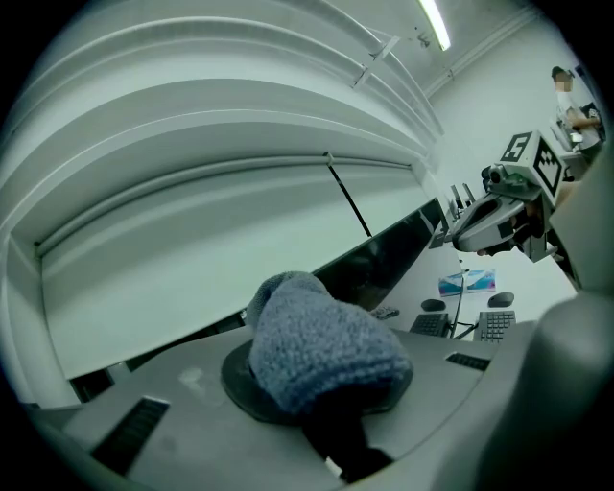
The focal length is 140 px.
<question>For this image, is the camera closer to the point at 327,128 or not, when compared with the point at 218,324?</question>
<answer>no</answer>
<question>please estimate depth for the point at 275,147
I need it in centimeters.</question>
<answer>61.6</answer>
<question>is the point at 388,147 behind the point at 303,236 depth-wise</question>
<answer>yes</answer>
<question>Estimate the real-world distance between the point at 194,326 and the point at 327,128. I need it in centimeters.</question>
<answer>102.6</answer>
<question>Taking depth into account, what's the distance between the point at 388,147 and the point at 184,254? I need it in centimeters.</question>
<answer>155.4</answer>
